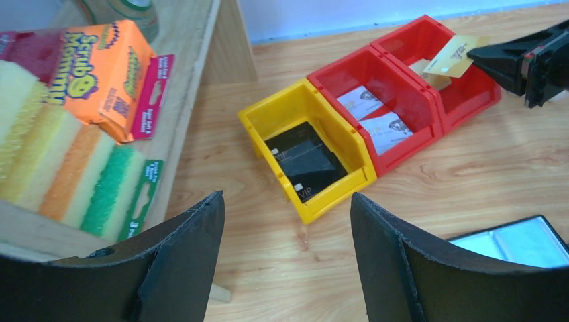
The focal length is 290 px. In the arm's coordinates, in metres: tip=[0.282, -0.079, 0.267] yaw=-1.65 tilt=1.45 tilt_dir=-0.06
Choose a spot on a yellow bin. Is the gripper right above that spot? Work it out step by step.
Yellow bin: at (349, 143)
Going straight down, the gripper lands at: (310, 283)
Gap right in the image ≈ 0.062 m
Gap up in the image ≈ 0.166 m
Image right, in the arm's axes = (cos(yaw), sin(yaw)) = (cos(-1.65), sin(-1.65)) = (-0.079, -0.997)
Image up, in the arm's axes = (-sin(yaw), cos(yaw)) = (0.997, -0.079)
Move = gap right × image right + gap up × image up = 0.062 × (-0.079, -0.997) + 0.166 × (0.997, -0.079) = (0.161, -0.075) m
Goal = tip + move = (0.282, -0.079) + (0.161, -0.075) = (0.443, -0.154) m
Distance to move = √(0.161² + (-0.075)²) = 0.178 m
Lined up (within 0.02 m)? 0.178 ≥ 0.02, so no
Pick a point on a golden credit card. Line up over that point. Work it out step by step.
Golden credit card: at (453, 56)
Going straight down, the gripper lands at: (310, 283)
Gap right in the image ≈ 0.213 m
Gap up in the image ≈ 0.275 m
Image right, in the arm's axes = (cos(yaw), sin(yaw)) = (cos(-1.65), sin(-1.65)) = (-0.079, -0.997)
Image up, in the arm's axes = (-sin(yaw), cos(yaw)) = (0.997, -0.079)
Move = gap right × image right + gap up × image up = 0.213 × (-0.079, -0.997) + 0.275 × (0.997, -0.079) = (0.257, -0.234) m
Goal = tip + move = (0.282, -0.079) + (0.257, -0.234) = (0.539, -0.313) m
Distance to move = √(0.257² + (-0.234)²) = 0.348 m
Lined up before moving (within 0.02 m)? 0.348 ≥ 0.02, so no
